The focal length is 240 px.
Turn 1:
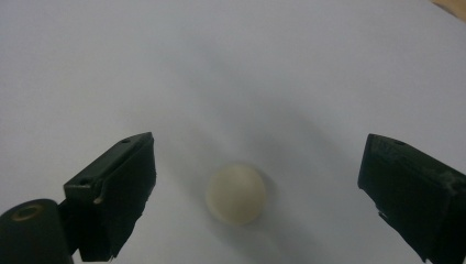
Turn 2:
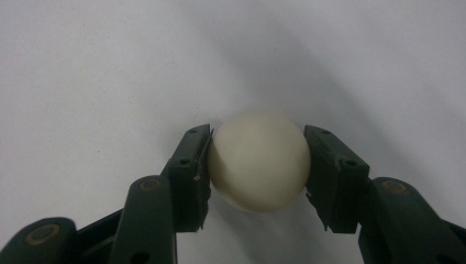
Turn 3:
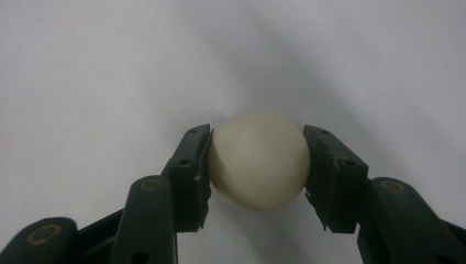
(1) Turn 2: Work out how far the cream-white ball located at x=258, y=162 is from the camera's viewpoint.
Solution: The depth of the cream-white ball located at x=258, y=162 is 0.079 m.
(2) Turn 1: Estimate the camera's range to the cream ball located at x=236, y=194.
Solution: The range from the camera to the cream ball located at x=236, y=194 is 0.181 m.
